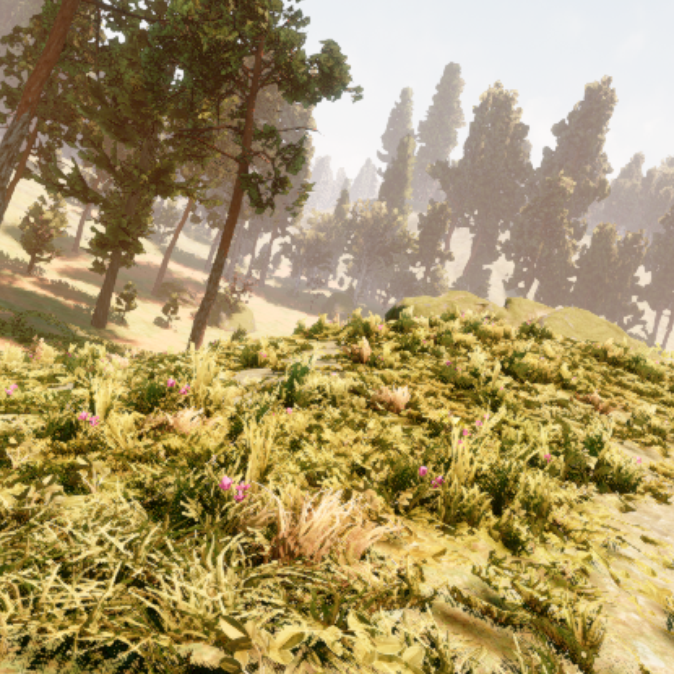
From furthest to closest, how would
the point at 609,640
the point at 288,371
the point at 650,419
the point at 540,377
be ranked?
1. the point at 540,377
2. the point at 650,419
3. the point at 288,371
4. the point at 609,640

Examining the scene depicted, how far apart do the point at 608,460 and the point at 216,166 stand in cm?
6557

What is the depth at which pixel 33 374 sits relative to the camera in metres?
7.13

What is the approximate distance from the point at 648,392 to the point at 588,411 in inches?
103

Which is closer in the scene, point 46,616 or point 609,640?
point 46,616

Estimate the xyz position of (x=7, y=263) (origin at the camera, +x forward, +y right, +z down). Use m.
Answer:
(55.55, -33.78, -7.70)

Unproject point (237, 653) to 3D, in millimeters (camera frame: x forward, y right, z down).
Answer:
(1051, -185, 605)

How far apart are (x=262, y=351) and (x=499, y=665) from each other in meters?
6.47

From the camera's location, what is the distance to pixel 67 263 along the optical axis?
2591 inches

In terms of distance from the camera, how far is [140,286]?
2686 inches

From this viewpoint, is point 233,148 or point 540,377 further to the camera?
point 233,148

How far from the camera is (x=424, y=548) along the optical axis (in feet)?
6.87

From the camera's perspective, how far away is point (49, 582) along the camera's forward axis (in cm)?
126

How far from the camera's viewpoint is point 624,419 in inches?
246

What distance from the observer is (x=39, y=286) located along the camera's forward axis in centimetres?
4639

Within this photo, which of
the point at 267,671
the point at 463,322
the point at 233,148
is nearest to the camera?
the point at 267,671

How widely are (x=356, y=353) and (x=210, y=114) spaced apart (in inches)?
1315

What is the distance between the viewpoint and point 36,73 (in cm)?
2801

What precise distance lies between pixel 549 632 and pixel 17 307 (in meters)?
41.2

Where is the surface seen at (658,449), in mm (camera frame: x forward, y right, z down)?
(5269, 3352, 1156)

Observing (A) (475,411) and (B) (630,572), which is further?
(A) (475,411)

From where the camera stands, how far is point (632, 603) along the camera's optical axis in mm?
2114

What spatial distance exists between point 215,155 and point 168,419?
132ft
